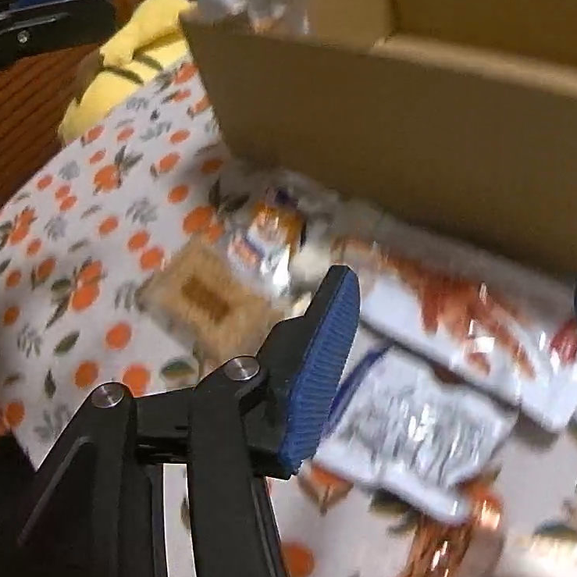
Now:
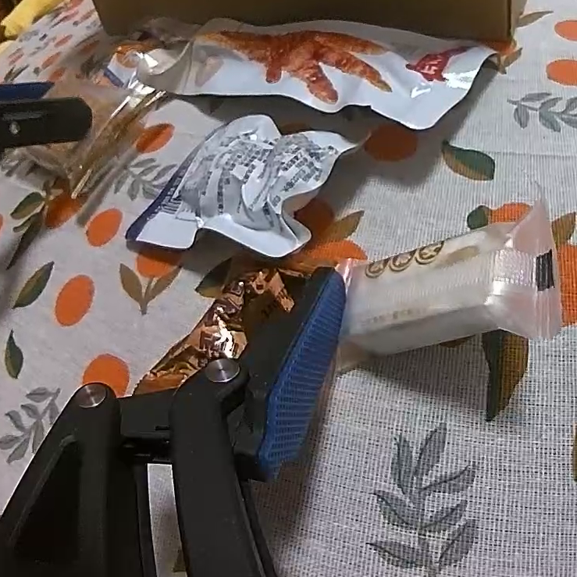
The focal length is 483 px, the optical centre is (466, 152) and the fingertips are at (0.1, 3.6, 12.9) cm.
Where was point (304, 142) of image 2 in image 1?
[461, 410]
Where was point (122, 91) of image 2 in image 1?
[265, 269]
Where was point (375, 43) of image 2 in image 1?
[522, 307]
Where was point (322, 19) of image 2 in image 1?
[469, 245]
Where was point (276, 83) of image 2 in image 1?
[433, 334]
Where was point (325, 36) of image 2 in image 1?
[479, 291]
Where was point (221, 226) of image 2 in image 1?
[397, 481]
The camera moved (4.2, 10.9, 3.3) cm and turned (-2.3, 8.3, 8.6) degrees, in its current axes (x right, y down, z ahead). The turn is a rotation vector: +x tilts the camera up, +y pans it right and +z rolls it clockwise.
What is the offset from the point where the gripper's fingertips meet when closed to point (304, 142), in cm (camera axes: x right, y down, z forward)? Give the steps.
In image 1: (461, 410)
Lens distortion: too large to triangulate
Depth ≈ 15.0 cm
Right of the camera ≈ -5.3 cm
Down from the camera ≈ -0.3 cm
Offset = (right, down, depth) - fingertips = (-5.3, -0.3, 15.0) - (0.1, 3.6, 12.9) = (-5.4, -3.9, 2.1) cm
Between the fingers? no
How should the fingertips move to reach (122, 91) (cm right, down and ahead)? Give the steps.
In image 1: (265, 269)
Lens distortion: too large to triangulate
Depth ≈ 20.6 cm
Right of the camera ≈ -18.2 cm
Down from the camera ≈ -3.2 cm
Offset = (right, down, depth) - fingertips = (-18.2, -3.2, 20.6) - (0.1, 3.6, 12.9) = (-18.3, -6.8, 7.7) cm
Between the fingers? no
